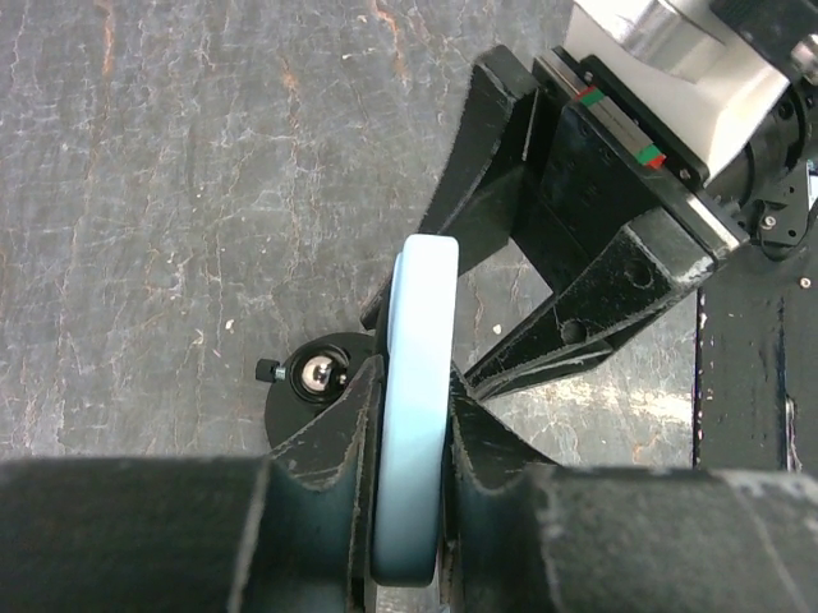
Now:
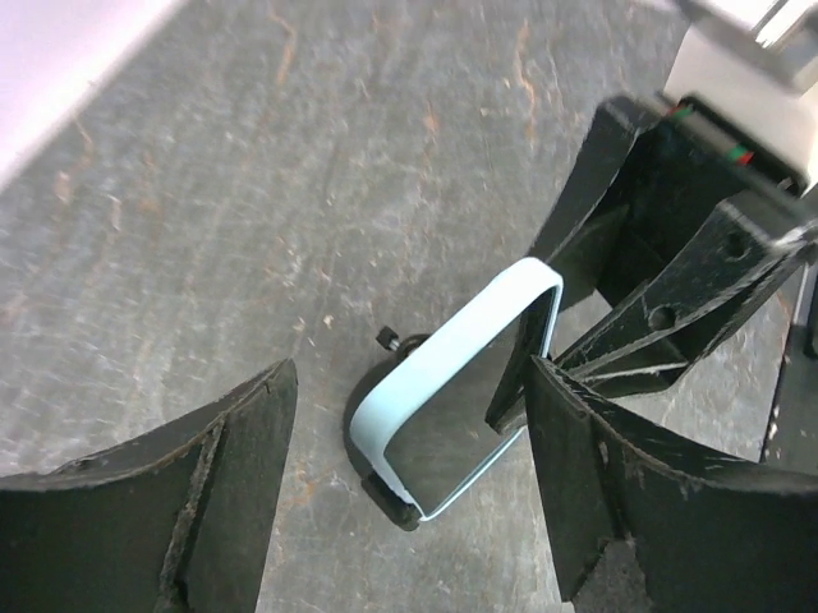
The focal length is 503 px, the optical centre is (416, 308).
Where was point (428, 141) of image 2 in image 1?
[292, 102]
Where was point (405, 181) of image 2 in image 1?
[277, 153]
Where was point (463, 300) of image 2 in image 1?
[369, 266]
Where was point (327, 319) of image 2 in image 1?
[228, 324]
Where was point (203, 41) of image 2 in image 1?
[0, 38]
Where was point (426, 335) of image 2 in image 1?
[338, 313]
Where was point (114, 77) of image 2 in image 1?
out of view
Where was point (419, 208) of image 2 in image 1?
[299, 179]
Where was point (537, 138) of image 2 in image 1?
[408, 73]
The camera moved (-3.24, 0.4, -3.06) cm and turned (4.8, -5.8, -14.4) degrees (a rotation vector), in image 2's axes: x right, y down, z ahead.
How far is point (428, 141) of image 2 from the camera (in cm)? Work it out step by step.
Same point in image 1: (292, 102)
Lens distortion: small
Corrected for the turn = (292, 102) rotated by (-4.8, 5.8, 14.4) degrees = (394, 135)
Disparity in x = 394 - 428 = -34 px
Pixels from centre = 394 - 416 = -22 px
Depth = (focal length * move right - pixels from centre * move ahead) / disparity = (503 * (-3.24) - (-22) * (-3.06)) / (-34) = (-1629.72 - 67.32) / (-34) = -1697.04 / (-34) = 49.9 cm
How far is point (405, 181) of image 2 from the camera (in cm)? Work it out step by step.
Same point in image 1: (277, 153)
Lens distortion: small
Corrected for the turn = (277, 153) rotated by (-4.8, 5.8, 14.4) degrees = (368, 178)
Disparity in x = 368 - 405 = -37 px
Pixels from centre = 368 - 416 = -48 px
Depth = (focal length * move right - pixels from centre * move ahead) / disparity = (503 * (-3.24) - (-48) * (-3.06)) / (-37) = (-1629.72 - 146.88) / (-37) = -1776.6 / (-37) = 48.0 cm
